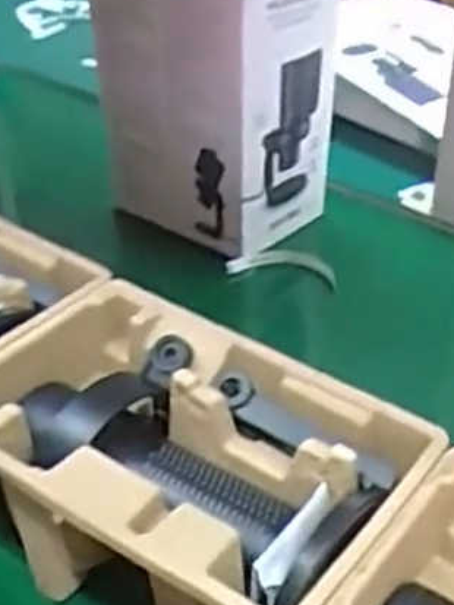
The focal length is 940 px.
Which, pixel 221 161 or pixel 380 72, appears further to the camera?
pixel 380 72

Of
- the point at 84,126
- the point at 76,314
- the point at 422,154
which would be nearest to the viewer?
the point at 76,314

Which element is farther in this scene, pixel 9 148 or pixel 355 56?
pixel 9 148

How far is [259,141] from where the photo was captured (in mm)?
713

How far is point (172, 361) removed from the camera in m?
0.518

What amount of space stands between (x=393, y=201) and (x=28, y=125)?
0.486 m

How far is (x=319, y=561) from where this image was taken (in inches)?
16.15

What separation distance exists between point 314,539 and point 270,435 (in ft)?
0.279

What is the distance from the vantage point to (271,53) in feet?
2.280

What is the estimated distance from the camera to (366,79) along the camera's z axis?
90.5cm

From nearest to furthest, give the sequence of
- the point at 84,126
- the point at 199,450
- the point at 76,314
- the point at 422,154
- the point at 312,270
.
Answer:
the point at 199,450 < the point at 76,314 < the point at 312,270 < the point at 422,154 < the point at 84,126

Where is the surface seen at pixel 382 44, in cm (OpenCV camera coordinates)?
(15.8, -26.2, 94.9)

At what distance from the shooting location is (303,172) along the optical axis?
77.2cm

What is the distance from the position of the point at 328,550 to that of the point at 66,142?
806mm

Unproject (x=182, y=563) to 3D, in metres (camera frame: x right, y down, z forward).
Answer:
(-0.018, 0.109, 0.396)

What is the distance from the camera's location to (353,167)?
2.870 ft

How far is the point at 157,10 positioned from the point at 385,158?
28.2 centimetres

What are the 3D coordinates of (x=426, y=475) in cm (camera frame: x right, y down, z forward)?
(9.2, 8.0, 42.8)

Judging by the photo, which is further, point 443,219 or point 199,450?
point 443,219

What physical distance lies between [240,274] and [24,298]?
0.808ft

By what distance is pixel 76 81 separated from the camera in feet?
3.728

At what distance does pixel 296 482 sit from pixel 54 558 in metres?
0.136

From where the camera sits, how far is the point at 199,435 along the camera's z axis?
494mm
